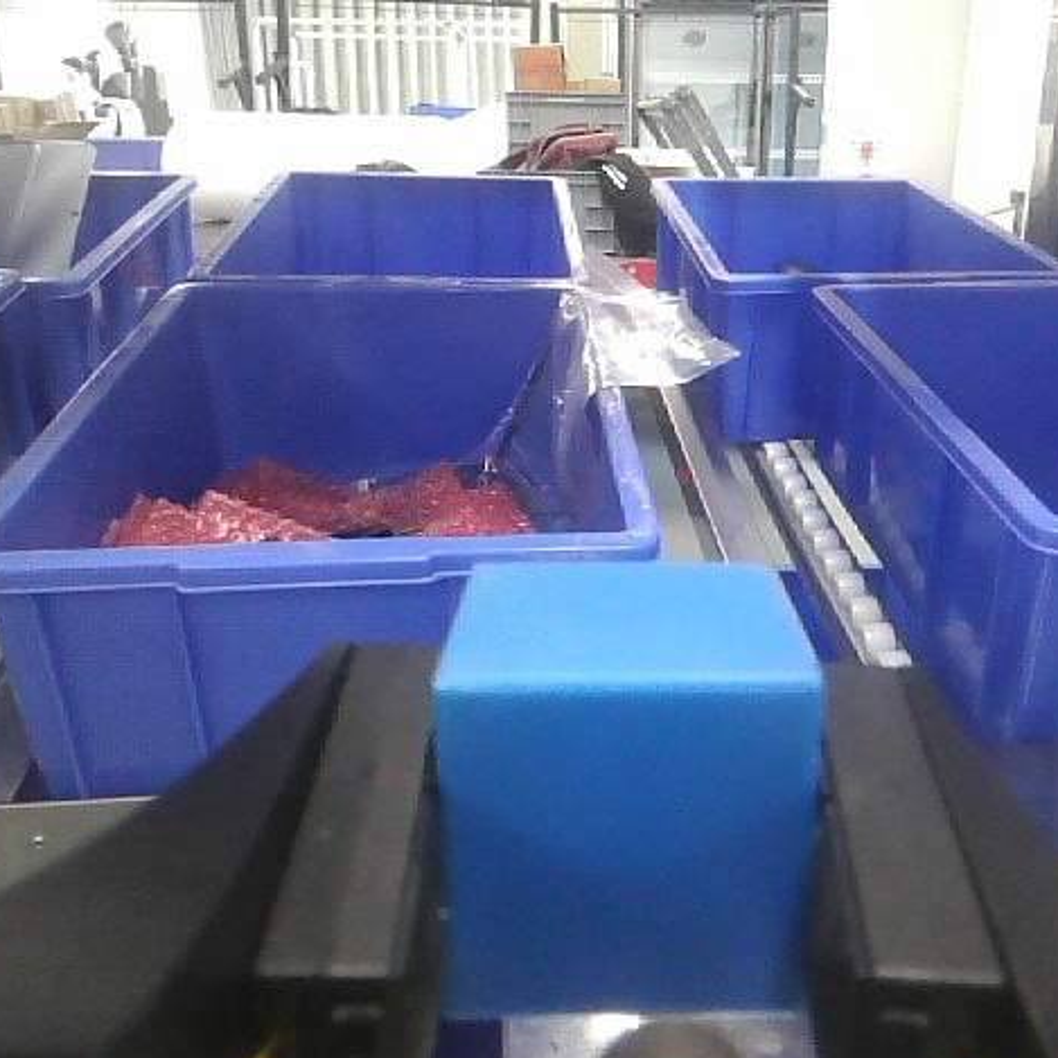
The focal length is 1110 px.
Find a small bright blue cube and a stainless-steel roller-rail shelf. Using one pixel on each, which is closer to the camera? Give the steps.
Small bright blue cube: at (630, 779), depth ≈ 9.6 cm
Stainless-steel roller-rail shelf: at (831, 556), depth ≈ 88.3 cm
Comparison: 9.6 < 88.3
Answer: small bright blue cube
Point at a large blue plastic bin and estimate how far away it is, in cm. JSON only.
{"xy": [305, 574], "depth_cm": 54.3}
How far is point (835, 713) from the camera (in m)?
0.102
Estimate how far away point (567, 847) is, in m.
0.099
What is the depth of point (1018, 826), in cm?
9.1
